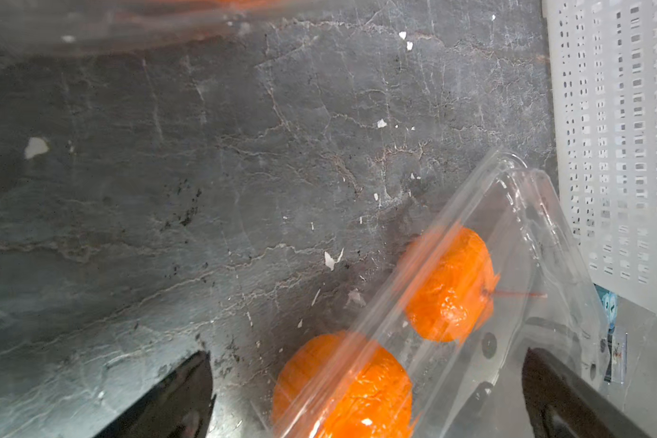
[INFO] tool tip to the white perforated basket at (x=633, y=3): 30.7 cm
